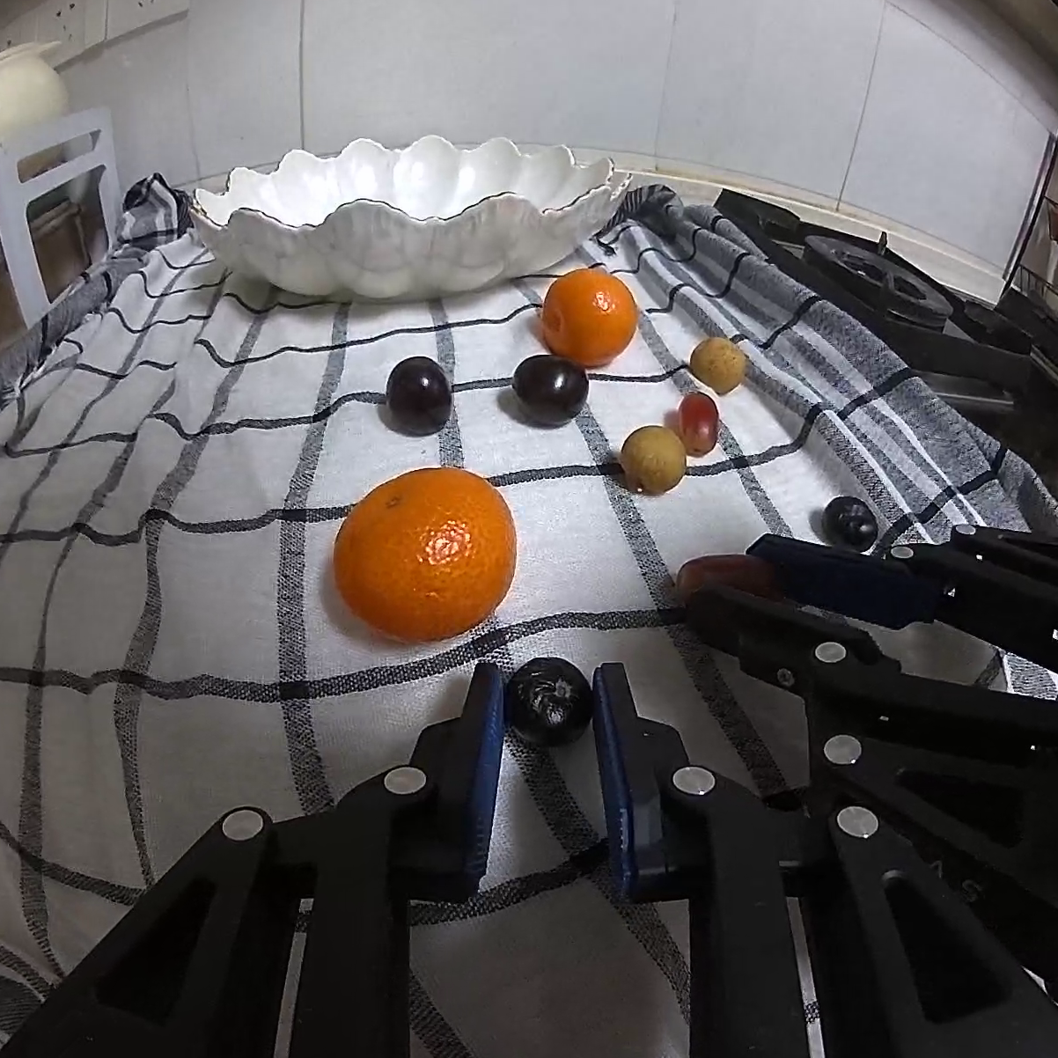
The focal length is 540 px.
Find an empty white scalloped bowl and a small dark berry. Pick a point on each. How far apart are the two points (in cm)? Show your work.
Empty white scalloped bowl: at (404, 216), depth ≈ 19.8 cm
Small dark berry: at (549, 699), depth ≈ 11.9 cm
Difference in the image plane ≈ 18.6 cm
Depth difference = 19.8 − 11.9 = 7.9 cm
Distance = √(difference in the image plane² + depth difference²) = √(18.6² + 7.9²) = 20.2 cm
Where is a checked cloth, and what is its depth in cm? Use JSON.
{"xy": [114, 559], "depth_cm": 14.2}
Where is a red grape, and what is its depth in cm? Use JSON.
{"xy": [698, 422], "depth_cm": 20.0}
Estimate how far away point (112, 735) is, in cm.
10.3
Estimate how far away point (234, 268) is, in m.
0.240
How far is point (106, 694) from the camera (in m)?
0.111
